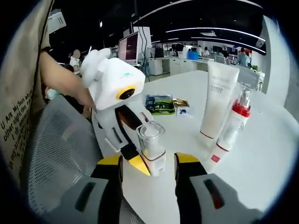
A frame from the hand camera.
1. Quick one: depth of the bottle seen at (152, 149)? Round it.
approximately 11 cm
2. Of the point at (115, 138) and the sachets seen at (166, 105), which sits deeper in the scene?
the sachets seen at (166, 105)
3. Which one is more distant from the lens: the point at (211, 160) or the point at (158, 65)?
the point at (158, 65)
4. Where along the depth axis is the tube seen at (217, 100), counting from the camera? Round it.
approximately 14 cm
